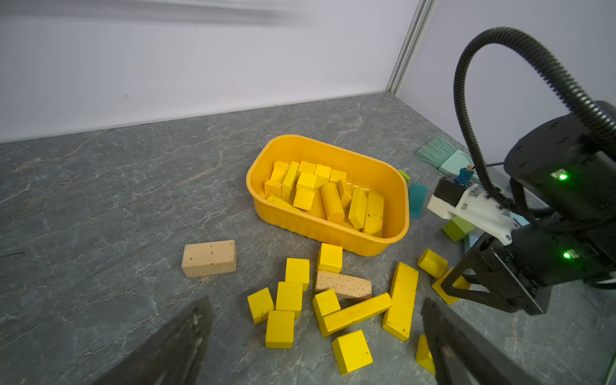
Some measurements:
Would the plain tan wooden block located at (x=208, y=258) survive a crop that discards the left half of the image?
No
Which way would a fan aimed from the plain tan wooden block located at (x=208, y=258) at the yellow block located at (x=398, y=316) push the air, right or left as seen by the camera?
Right
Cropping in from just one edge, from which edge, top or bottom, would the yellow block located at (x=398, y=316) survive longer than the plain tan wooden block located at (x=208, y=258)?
Top
